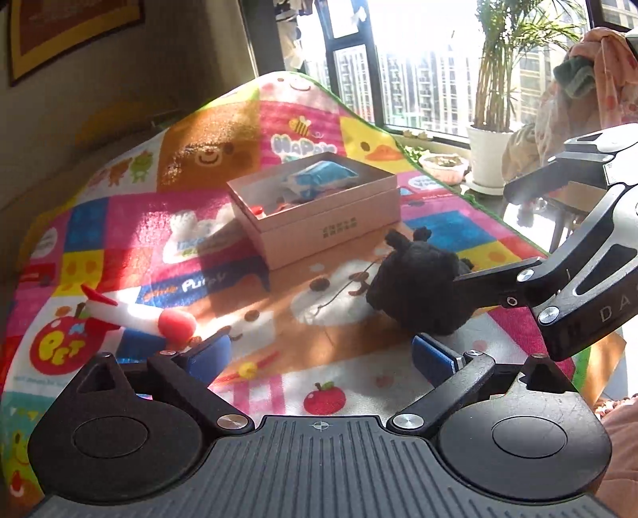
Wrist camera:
Along the camera's viewing axis, the spot at pixel (417,441) is 5.3 cm out.
The depth of the spot at pixel (451,54) is 179.4 cm.
Relative to the camera, the spot at pixel (357,377) sits at a depth of 22.1 cm.
The camera depth at the spot at pixel (361,80) is 257.6 cm.
The extra depth of the spot at pixel (277,160) over the spot at pixel (471,246) is 21.7 cm.
The spot at pixel (518,85) sits 121.4 cm from the camera.
In the real scene, the spot at pixel (417,441) and the spot at pixel (277,160) are separated by 56.9 cm, point to point.
The estimated distance from the spot at pixel (357,377) to the spot at pixel (451,54) is 257.9 cm.
